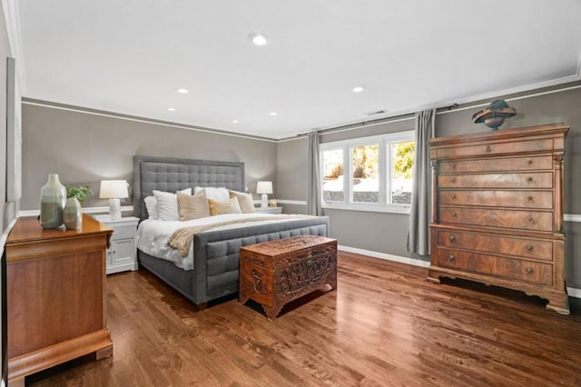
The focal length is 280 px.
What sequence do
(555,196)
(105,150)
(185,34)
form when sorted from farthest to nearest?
(105,150)
(555,196)
(185,34)

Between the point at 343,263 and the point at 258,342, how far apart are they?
2.44 m

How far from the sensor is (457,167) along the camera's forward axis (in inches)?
135

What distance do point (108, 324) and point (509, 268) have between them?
13.2 ft

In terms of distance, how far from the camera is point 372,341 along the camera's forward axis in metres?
2.24

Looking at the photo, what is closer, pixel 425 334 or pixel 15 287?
pixel 15 287

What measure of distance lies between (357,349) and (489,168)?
2528mm

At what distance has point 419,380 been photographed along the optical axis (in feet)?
5.86

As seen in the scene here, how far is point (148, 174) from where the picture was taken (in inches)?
175

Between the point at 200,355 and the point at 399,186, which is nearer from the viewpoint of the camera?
the point at 200,355

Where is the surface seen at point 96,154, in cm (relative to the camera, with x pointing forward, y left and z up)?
(407, 279, 56)

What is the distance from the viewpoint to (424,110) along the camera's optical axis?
4.08 metres

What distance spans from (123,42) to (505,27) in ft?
9.56

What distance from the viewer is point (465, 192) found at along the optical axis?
3.38 meters

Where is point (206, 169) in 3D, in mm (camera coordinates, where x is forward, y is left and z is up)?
(5176, 1538, 441)

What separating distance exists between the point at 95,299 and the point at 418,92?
3865mm

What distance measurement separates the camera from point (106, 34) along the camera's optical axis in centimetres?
215

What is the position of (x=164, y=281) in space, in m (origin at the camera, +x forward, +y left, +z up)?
(3.35, 1.49, -1.04)

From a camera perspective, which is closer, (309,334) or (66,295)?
(66,295)

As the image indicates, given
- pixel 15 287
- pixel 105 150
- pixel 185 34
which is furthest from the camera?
pixel 105 150

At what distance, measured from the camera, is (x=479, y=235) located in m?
3.25

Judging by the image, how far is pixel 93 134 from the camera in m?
4.05

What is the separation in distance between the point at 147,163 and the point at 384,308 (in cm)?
393
